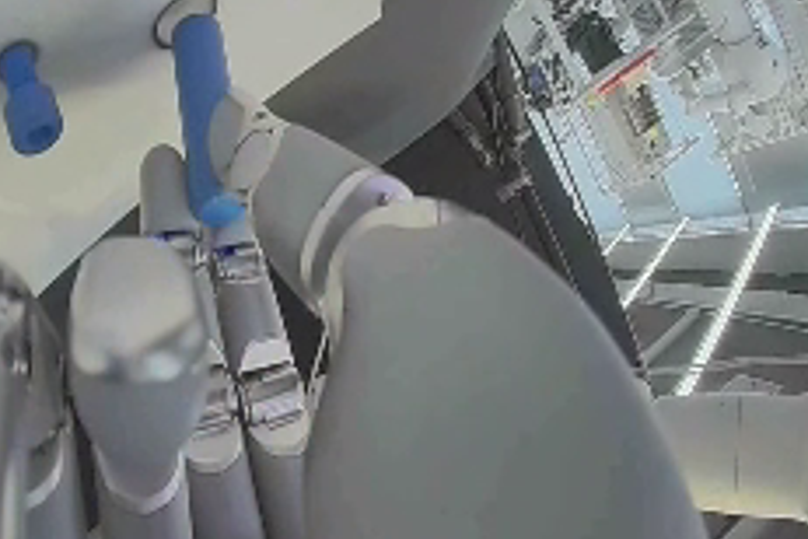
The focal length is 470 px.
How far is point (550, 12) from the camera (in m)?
2.68
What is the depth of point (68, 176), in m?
0.16
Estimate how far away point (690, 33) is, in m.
2.38
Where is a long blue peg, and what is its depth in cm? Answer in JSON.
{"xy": [197, 99], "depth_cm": 12.2}
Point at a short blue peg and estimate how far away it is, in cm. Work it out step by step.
Pixel: (29, 92)
Endpoints: (14, 44), (41, 153)
Apparent size = √((41 − 14)² + (153 − 44)²) = 112 px
True size ≈ 2.3 cm
Depth = focal length × true size / apparent size = 470 × 2.3 / 112 = 9.7 cm
